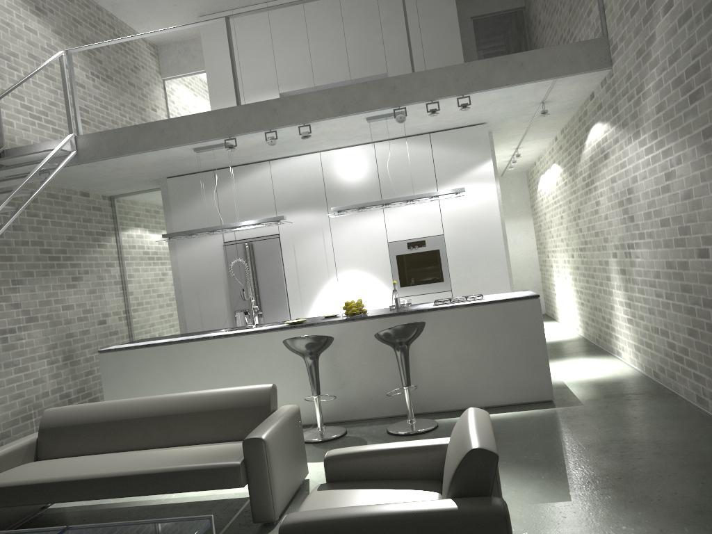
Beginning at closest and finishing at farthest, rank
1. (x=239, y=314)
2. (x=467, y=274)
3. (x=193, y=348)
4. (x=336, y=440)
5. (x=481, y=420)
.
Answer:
(x=481, y=420), (x=336, y=440), (x=193, y=348), (x=467, y=274), (x=239, y=314)

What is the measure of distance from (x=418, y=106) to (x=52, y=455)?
4.52 metres

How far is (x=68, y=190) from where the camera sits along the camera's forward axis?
26.3ft

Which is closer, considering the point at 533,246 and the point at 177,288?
the point at 177,288

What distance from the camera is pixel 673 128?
179 inches

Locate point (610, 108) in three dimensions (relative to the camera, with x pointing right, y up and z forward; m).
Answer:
(2.52, 1.56, 6.09)

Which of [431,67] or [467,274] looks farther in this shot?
[431,67]

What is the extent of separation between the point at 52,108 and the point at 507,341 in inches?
251

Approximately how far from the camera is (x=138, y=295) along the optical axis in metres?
8.96

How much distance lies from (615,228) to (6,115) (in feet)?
22.6

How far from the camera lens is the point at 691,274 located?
4.59m

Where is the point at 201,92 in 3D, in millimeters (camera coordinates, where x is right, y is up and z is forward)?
(-2816, 3183, 11222)

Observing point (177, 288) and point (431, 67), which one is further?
point (431, 67)

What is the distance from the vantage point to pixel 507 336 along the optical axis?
5.64 m

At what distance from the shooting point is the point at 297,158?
788cm

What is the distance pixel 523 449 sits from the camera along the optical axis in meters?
4.37

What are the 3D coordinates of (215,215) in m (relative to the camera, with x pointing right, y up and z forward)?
(-1.84, 0.68, 8.07)

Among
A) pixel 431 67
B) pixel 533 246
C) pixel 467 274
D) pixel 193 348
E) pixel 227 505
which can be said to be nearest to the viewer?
pixel 227 505

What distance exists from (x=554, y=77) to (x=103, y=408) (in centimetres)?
492

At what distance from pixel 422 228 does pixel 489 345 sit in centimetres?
234

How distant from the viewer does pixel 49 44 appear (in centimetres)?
805

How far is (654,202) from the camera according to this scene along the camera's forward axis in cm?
518

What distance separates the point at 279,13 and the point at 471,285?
5.70m
